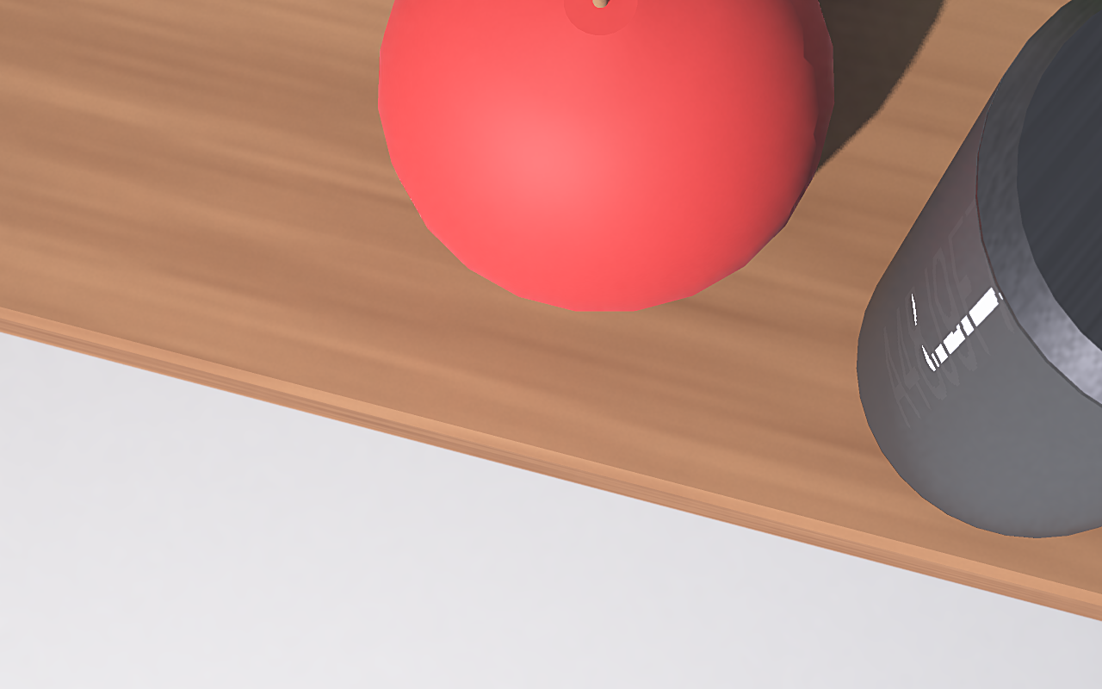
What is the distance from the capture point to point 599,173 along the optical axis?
0.26 m

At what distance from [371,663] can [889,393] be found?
2.841 feet

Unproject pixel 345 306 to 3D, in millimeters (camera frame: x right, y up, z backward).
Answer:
(-42, 8, -327)

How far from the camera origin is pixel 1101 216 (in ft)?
0.65

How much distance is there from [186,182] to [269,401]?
0.05m

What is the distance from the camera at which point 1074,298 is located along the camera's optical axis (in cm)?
19.6

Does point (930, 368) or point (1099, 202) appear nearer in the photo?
point (1099, 202)

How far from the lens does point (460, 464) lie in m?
1.13

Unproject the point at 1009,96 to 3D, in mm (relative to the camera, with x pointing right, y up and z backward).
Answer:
(58, 31, -204)

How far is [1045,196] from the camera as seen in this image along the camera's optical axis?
19.9 centimetres

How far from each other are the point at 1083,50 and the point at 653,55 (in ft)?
0.24

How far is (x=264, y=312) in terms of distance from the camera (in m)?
0.33

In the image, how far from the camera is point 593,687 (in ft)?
3.58

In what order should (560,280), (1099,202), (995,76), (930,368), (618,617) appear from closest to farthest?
(1099,202) → (930,368) → (560,280) → (995,76) → (618,617)

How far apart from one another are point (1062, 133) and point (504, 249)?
0.10 meters

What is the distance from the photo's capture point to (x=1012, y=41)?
0.33 m

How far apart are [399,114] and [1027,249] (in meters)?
0.12

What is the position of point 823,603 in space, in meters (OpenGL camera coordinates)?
(0.186, -0.177, -1.096)

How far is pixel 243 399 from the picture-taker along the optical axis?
1.15 metres

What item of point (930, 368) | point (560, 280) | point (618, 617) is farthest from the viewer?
point (618, 617)

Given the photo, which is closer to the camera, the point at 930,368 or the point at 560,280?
the point at 930,368

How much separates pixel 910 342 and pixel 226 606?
923mm

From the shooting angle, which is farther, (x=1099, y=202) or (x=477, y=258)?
(x=477, y=258)
